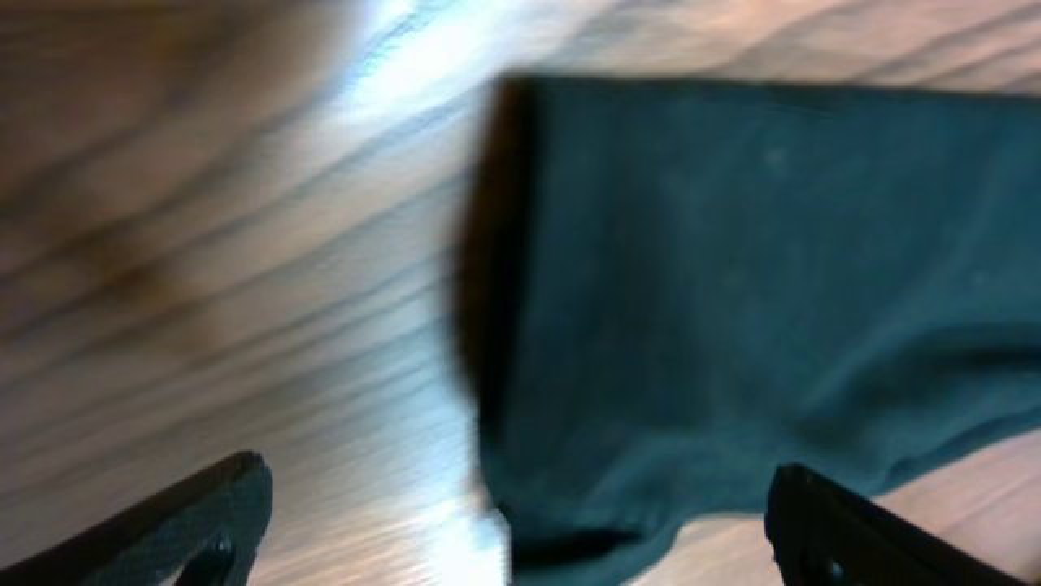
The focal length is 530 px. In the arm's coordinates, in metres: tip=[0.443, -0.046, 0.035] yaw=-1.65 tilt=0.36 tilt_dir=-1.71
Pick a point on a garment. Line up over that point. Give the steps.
Garment: pixel (775, 295)
Spot straight below the gripper: (459, 358)
Offset right in the picture: about 0.096 m
Offset up in the picture: about 0.002 m
Picture right, in the arm's axes = (cos(yaw), sin(yaw)) = (cos(-1.65), sin(-1.65)) = (-0.079, -0.997)
Picture up, in the arm's axes = (-sin(yaw), cos(yaw)) = (0.997, -0.079)
Move = offset right * picture right + offset up * picture up = 0.096 * (-0.079, -0.997) + 0.002 * (0.997, -0.079) = (-0.006, -0.096) m
Target = tip + move = (0.443, -0.046) + (-0.006, -0.096) = (0.437, -0.142) m
Length of the move = sqrt((-0.006)^2 + (-0.096)^2) = 0.096 m
Lined up to begin with (within 0.02 m)? 0.096 >= 0.02, so no
